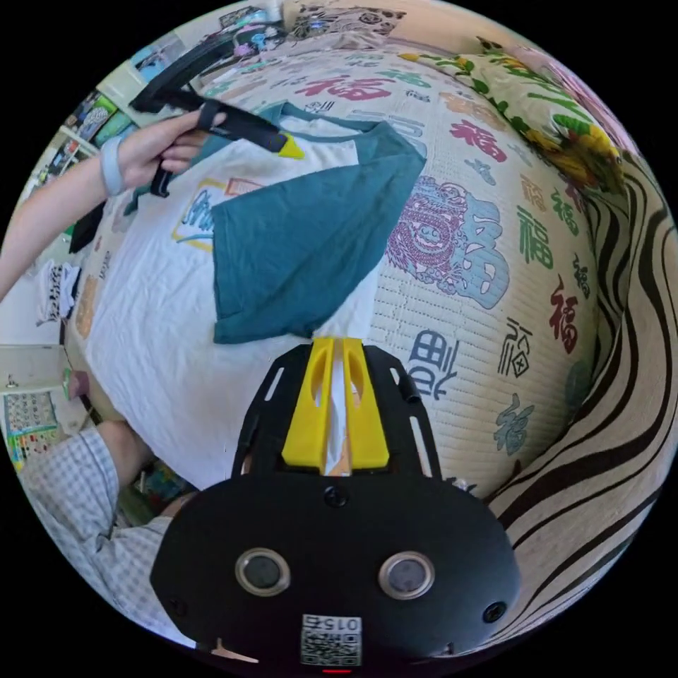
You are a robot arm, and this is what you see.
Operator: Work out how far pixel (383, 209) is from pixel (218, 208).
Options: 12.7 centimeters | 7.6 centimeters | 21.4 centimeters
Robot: 21.4 centimeters
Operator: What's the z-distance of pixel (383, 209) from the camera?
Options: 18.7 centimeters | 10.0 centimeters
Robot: 18.7 centimeters
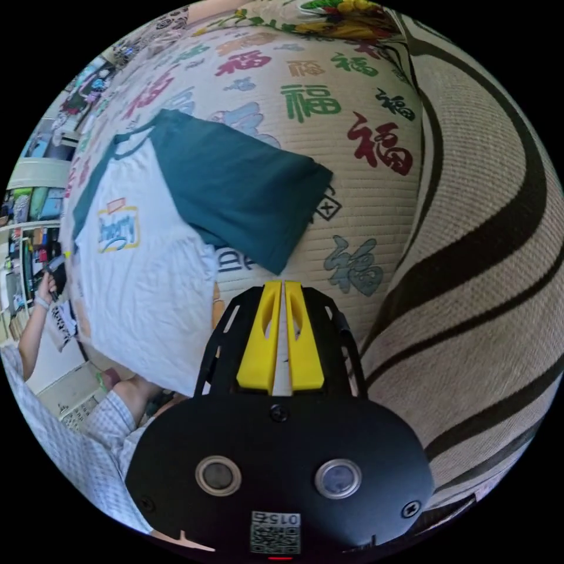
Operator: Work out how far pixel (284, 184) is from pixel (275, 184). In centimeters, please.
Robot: 1.1 centimeters
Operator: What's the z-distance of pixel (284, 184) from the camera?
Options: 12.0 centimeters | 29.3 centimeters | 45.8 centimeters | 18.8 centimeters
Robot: 18.8 centimeters
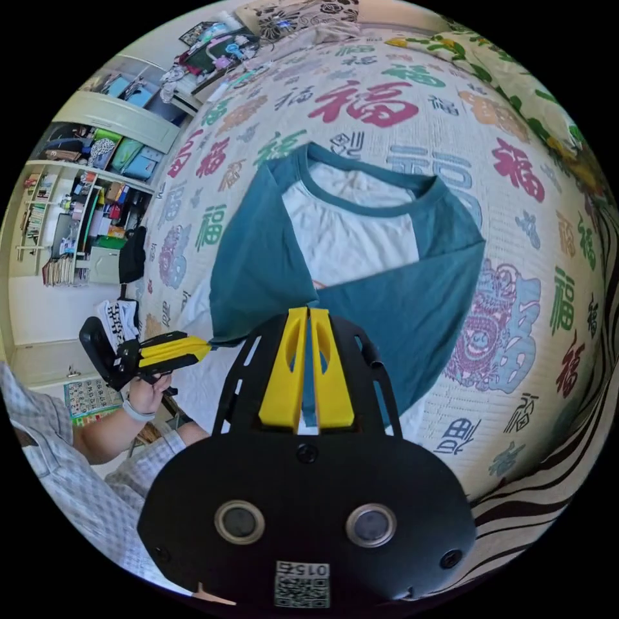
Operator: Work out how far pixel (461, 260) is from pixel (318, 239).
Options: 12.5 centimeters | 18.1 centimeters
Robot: 18.1 centimeters
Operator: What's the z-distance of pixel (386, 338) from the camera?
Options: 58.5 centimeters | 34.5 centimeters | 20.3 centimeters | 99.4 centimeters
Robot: 20.3 centimeters
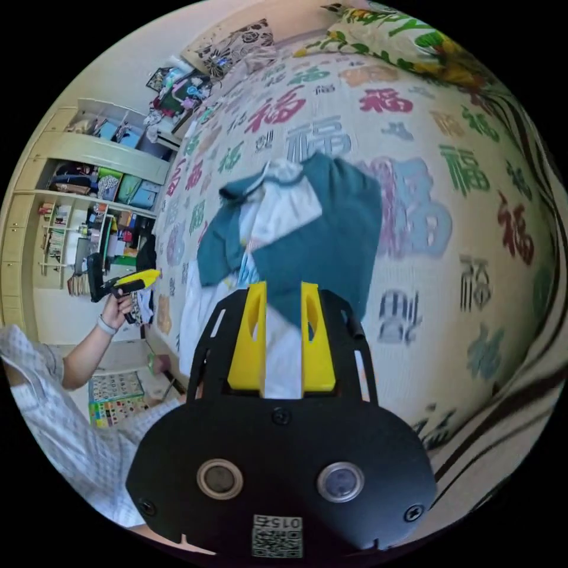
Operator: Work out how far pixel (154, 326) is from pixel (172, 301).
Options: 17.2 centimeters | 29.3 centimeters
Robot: 29.3 centimeters
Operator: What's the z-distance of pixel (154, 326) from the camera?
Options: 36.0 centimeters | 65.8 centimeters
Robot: 65.8 centimeters
